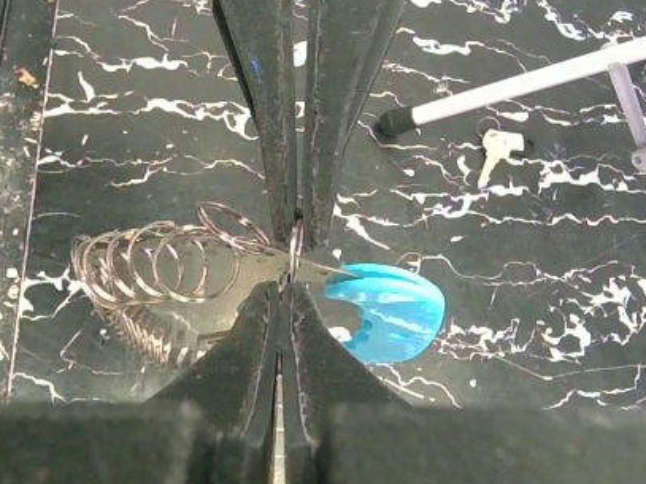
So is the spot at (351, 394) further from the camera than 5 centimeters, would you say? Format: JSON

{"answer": true}

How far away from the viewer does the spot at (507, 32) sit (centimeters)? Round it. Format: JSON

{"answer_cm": 55}

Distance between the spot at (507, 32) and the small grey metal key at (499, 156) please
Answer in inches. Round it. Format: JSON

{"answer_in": 5}

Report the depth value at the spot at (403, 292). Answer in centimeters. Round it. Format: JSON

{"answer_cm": 18}

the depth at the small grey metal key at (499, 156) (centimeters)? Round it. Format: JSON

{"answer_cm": 50}

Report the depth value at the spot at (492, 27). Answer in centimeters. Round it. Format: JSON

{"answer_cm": 54}

